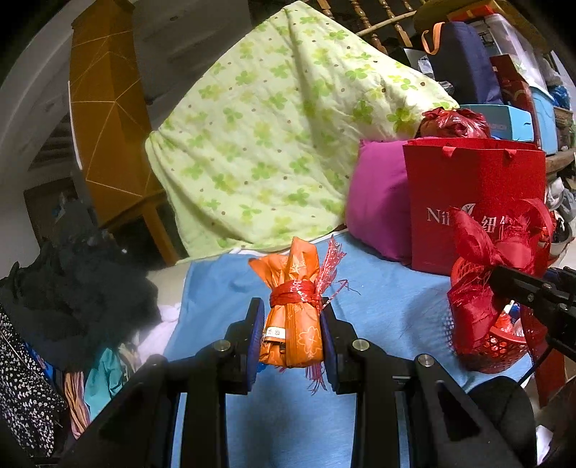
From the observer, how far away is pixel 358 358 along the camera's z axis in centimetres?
7.2

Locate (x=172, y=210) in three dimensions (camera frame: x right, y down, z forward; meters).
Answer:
(-0.646, -0.207, 1.114)

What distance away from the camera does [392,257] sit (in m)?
0.592

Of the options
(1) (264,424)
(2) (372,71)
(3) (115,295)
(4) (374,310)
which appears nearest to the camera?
(1) (264,424)

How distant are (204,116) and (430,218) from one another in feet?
3.739

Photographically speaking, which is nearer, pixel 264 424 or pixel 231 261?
pixel 264 424

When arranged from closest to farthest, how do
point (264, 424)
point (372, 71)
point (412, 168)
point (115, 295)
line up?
point (264, 424)
point (412, 168)
point (115, 295)
point (372, 71)

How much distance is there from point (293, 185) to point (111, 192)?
3.236 ft

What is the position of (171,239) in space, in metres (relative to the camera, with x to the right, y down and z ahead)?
(-0.624, -0.036, 1.080)

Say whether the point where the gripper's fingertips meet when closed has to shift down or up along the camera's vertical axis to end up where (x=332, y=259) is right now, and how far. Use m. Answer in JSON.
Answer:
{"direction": "up", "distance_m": 0.027}

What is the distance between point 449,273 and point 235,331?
547 mm

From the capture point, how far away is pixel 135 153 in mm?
887

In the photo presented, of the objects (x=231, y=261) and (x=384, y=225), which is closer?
(x=384, y=225)

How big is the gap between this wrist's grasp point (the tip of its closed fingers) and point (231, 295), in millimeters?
643

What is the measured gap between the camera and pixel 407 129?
585 millimetres

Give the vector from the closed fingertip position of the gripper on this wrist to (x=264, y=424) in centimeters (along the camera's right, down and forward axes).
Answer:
(-3.8, 27.5, 15.9)

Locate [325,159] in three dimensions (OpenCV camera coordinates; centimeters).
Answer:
(18.6, -42.4, 100.0)

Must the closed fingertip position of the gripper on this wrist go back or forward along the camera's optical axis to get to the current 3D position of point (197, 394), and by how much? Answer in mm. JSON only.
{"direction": "back", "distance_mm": 78}

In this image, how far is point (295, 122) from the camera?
3.261 feet

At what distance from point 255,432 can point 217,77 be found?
56.75 inches

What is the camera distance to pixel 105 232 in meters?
0.867

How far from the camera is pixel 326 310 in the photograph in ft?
0.350

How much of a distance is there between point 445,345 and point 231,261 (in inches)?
29.06

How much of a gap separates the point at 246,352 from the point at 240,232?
38.33 inches

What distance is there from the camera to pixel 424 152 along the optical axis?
341 mm

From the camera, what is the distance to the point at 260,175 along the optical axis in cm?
107.3
